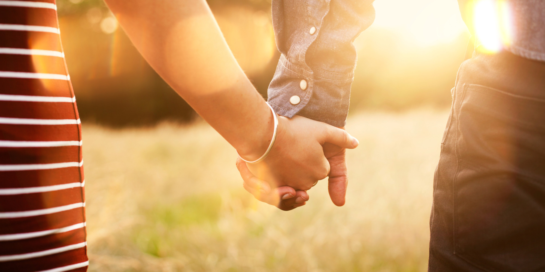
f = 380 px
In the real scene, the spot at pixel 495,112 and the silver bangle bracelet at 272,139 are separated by 21.7 centimetres, point to point.
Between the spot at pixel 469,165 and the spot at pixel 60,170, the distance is 36.4 centimetres.
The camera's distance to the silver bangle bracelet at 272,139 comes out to 42.5 centimetres.
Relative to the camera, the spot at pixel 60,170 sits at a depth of 32.3 centimetres.
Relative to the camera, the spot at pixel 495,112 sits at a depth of 33.9 centimetres.
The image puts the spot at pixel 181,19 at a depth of 35.2 centimetres.
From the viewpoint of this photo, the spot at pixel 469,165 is 35.8 centimetres away.
